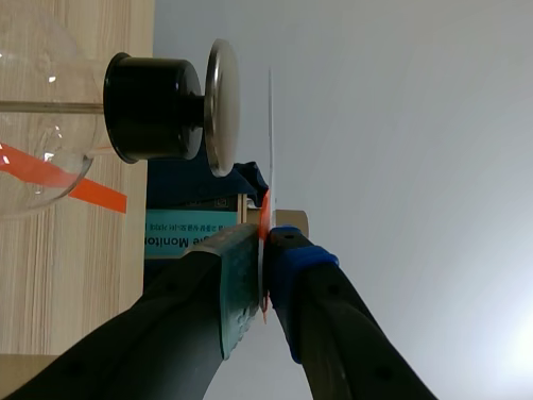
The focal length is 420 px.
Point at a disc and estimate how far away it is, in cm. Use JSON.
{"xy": [221, 106], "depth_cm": 14.0}
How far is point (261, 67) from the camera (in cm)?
92.5
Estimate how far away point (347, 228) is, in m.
1.188
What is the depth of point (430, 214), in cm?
115.1
